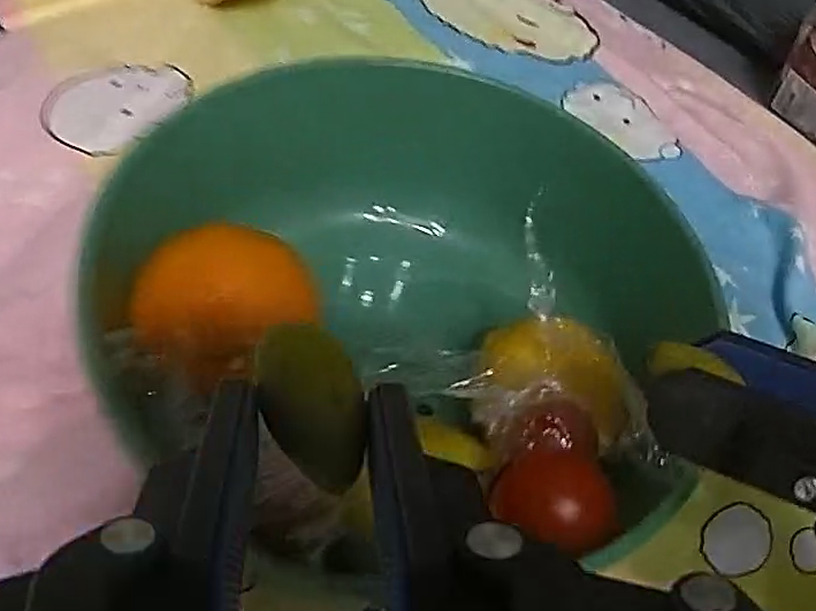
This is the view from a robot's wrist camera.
**Question:** If a vertical line is drawn on the image halfway between the green fruit at pixel (315, 413) and the red tomato at pixel (555, 502), is the red tomato at pixel (555, 502) to its right or left?
(A) left (B) right
**Answer:** (B)

**Question:** In a horizontally flipped copy of this photo, which side would the green fruit at pixel (315, 413) be on compared with the red tomato at pixel (555, 502), right or left?
(A) right (B) left
**Answer:** (A)

